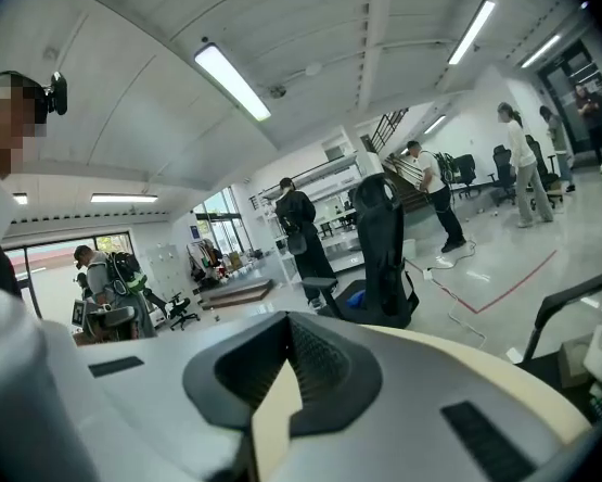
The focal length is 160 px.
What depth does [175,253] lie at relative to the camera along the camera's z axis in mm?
3645

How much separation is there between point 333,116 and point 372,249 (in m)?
3.252

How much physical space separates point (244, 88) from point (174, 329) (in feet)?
13.720

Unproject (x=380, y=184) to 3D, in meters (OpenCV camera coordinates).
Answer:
(0.381, -0.266, 0.724)

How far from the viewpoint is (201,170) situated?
2.791 m

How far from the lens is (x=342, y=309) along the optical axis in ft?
3.384

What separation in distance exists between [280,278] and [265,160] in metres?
2.785

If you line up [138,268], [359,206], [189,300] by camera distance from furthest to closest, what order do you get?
[189,300] > [138,268] > [359,206]

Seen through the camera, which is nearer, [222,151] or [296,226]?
[296,226]

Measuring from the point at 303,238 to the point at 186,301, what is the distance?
2.848m

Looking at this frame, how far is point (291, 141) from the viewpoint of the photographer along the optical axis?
10.007 feet

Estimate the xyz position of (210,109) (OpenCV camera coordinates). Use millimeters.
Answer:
(-1111, -1660, 1527)

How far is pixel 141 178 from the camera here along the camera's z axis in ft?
6.151

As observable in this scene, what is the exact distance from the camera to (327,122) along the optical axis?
9.291 feet

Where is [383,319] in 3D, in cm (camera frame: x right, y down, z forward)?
(42.4, 40.3, 76.8)

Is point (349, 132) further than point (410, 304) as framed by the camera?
Yes

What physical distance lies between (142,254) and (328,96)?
533.7 centimetres

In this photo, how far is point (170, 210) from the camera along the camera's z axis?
383.9 centimetres

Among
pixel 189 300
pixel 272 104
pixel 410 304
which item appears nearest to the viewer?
pixel 410 304

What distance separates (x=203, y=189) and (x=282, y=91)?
283.2 centimetres

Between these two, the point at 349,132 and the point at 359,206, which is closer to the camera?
the point at 359,206

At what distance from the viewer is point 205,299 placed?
4.059m

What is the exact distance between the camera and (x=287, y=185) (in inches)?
81.93
